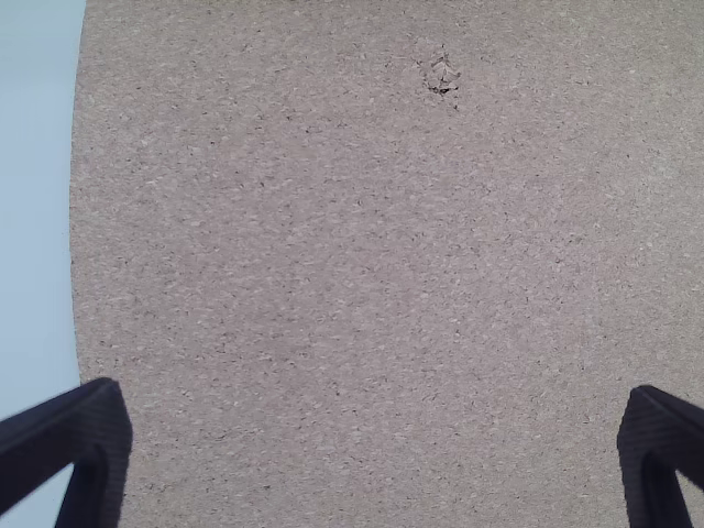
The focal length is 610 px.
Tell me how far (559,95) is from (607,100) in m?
0.020

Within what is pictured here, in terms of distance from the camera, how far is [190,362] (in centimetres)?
17.7

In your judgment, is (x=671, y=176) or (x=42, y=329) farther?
(x=671, y=176)

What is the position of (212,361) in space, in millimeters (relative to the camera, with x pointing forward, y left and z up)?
(178, 51, -26)

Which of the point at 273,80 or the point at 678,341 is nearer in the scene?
the point at 273,80

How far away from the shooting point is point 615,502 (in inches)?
8.00

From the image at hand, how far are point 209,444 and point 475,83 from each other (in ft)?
0.470

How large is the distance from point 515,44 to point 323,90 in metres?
0.067

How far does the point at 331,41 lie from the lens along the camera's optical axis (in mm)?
178

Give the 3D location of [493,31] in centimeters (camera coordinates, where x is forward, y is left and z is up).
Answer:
(18.5, -3.8, 8.1)

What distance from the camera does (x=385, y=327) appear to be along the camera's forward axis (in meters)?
0.186

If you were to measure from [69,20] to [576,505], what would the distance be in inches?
9.98

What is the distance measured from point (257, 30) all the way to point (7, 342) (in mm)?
134

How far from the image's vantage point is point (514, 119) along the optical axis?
0.188m

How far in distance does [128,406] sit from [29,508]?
6.8 centimetres

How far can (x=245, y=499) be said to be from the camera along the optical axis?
0.182 metres

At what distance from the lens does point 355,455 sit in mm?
187

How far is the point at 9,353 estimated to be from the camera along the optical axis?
169mm

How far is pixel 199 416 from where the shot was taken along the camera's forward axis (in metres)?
0.178

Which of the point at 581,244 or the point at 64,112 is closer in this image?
the point at 64,112

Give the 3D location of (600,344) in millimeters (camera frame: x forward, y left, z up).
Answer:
(197, -76, -24)
